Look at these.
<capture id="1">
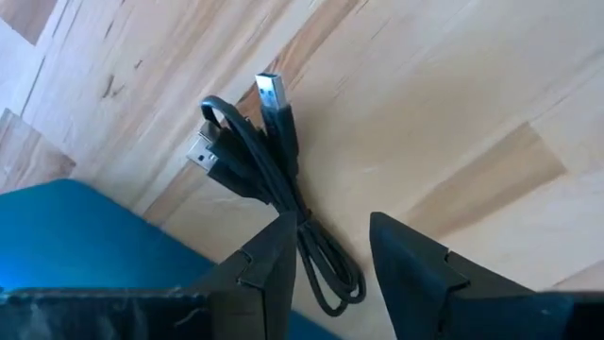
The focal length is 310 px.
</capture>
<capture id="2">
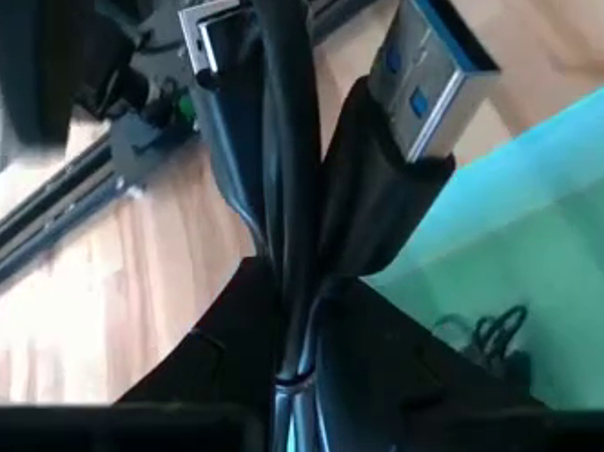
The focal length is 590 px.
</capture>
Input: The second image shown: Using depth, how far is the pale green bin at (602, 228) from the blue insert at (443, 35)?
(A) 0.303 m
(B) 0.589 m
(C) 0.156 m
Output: A
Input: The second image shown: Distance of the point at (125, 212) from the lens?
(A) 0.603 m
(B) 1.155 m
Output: A
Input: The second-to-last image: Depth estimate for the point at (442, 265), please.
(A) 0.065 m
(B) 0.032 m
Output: A
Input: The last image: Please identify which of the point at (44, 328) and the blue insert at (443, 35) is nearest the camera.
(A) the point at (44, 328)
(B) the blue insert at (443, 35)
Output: B
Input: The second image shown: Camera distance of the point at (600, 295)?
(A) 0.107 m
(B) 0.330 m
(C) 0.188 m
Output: B
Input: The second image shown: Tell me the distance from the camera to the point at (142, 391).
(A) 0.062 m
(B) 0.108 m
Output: A
